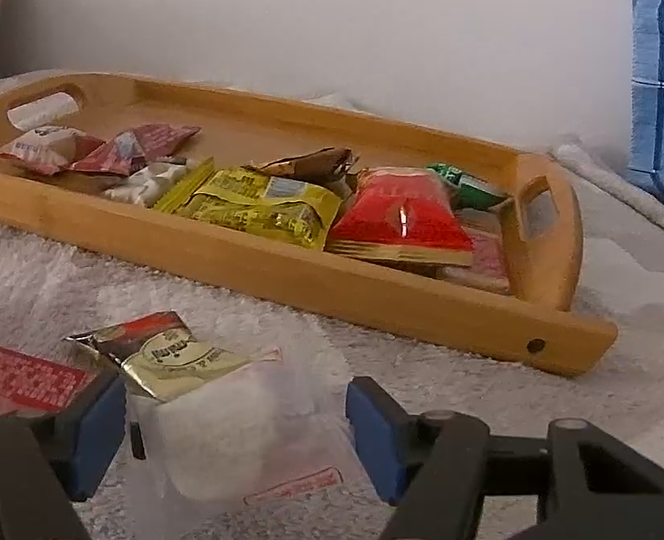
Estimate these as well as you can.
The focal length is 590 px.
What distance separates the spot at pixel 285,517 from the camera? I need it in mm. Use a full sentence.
The distance between the lens and the spot at pixel 285,517 is 166 mm.
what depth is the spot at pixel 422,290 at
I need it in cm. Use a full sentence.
In camera coordinates, the spot at pixel 422,290 has a depth of 23.1 cm.
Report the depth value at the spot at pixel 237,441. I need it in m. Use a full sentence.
Seen from the camera, the spot at pixel 237,441 lies at a depth of 0.132 m.
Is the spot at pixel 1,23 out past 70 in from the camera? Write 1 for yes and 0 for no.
0
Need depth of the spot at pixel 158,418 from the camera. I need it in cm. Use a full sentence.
The distance from the camera to the spot at pixel 158,418 is 13.4 cm.
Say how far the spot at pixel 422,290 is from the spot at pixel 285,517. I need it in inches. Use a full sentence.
The actual distance between the spot at pixel 422,290 and the spot at pixel 285,517 is close to 4.1 in.
